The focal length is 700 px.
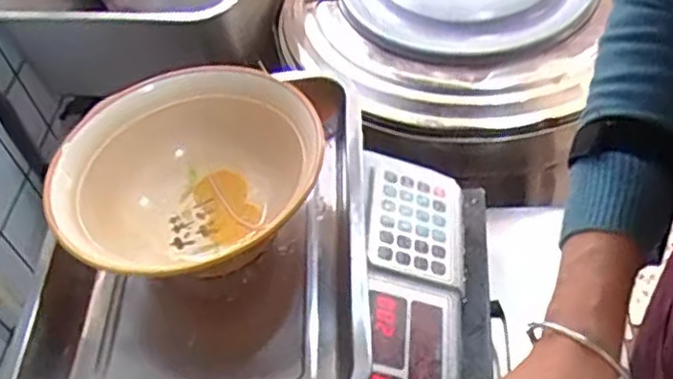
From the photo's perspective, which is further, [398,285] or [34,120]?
[34,120]

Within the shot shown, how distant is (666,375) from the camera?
454 mm

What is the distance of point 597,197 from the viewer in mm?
396

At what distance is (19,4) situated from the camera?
0.94 m

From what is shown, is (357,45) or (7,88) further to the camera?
(7,88)

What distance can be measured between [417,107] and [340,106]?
20.4cm

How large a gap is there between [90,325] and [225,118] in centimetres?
20.6

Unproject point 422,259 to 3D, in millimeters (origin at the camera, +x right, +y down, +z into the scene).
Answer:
(77, 63, 616)

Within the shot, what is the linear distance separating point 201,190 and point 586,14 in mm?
562

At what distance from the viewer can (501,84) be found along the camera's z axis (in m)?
0.84

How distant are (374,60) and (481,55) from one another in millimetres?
135

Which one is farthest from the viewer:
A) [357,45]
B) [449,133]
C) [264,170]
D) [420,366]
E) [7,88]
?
[7,88]

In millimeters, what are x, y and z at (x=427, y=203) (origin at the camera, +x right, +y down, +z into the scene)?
(87, 13, 658)

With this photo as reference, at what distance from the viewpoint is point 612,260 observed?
370mm

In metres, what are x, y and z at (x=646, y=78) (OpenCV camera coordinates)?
(0.178, -0.063, 0.395)

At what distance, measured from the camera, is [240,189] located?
61.0 cm

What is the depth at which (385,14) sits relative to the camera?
0.95 m

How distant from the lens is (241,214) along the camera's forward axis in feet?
1.96

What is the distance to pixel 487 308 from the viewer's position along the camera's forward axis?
0.65 meters

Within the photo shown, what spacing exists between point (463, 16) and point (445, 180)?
1.098 feet

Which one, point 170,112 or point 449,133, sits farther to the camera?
point 449,133

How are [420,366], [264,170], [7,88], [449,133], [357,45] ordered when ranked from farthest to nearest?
1. [7,88]
2. [357,45]
3. [449,133]
4. [264,170]
5. [420,366]

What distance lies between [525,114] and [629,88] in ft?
1.37
